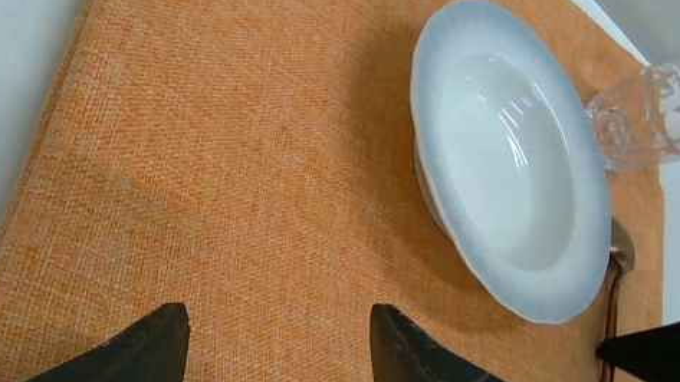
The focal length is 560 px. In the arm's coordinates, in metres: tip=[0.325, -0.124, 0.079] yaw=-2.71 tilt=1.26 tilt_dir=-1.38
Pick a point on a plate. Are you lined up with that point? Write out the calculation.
Plate: at (508, 160)
Where the gripper would land, going straight down: (177, 345)
Gap right in the picture ≈ 0.202 m
Gap up in the picture ≈ 0.127 m
Picture right, in the arm's axes = (cos(yaw), sin(yaw)) = (cos(-2.71), sin(-2.71)) = (-0.908, -0.418)
Picture up, in the arm's axes = (-sin(yaw), cos(yaw)) = (0.418, -0.908)
Move = gap right · picture right + gap up · picture up = 0.202 · (-0.908, -0.418) + 0.127 · (0.418, -0.908) = (-0.130, -0.200) m
Goal = tip + move = (0.325, -0.124) + (-0.130, -0.200) = (0.195, -0.324) m
Distance to move = √((-0.130)² + (-0.200)²) = 0.239 m
Lined up (within 0.02 m)? 0.239 ≥ 0.02, so no
